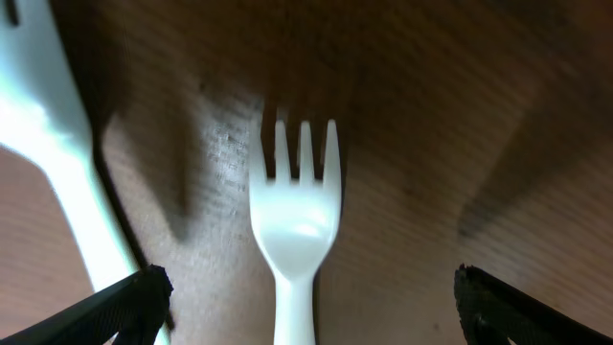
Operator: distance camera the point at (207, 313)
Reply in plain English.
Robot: The depth at the point at (207, 313) is 0.132 m.
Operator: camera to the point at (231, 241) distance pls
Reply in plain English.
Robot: Relative to the camera, the point at (231, 241) sits at a depth of 0.104 m.
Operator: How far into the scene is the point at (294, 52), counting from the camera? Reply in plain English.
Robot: Seen from the camera, the point at (294, 52) lies at a depth of 0.067 m.
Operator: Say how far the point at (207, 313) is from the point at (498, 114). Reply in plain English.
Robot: The point at (207, 313) and the point at (498, 114) sit about 0.129 m from each other.
